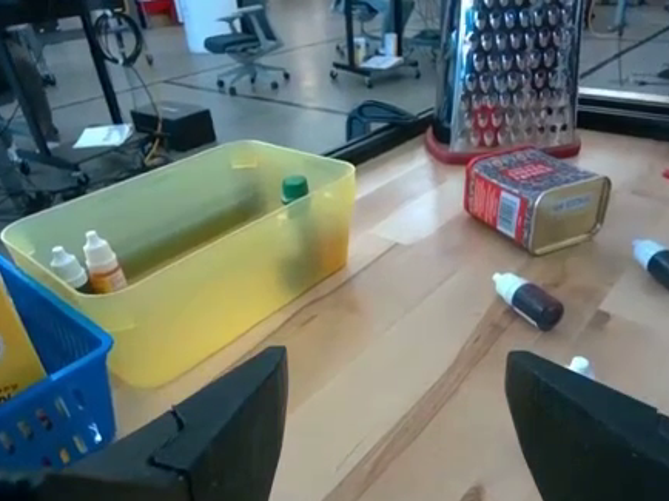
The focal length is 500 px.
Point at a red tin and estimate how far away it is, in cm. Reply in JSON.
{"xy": [535, 198], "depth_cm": 32.2}
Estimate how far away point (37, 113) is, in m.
2.779
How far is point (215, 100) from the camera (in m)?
3.867
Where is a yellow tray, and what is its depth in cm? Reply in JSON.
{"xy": [225, 255], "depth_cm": 26.1}
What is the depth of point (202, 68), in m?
4.569
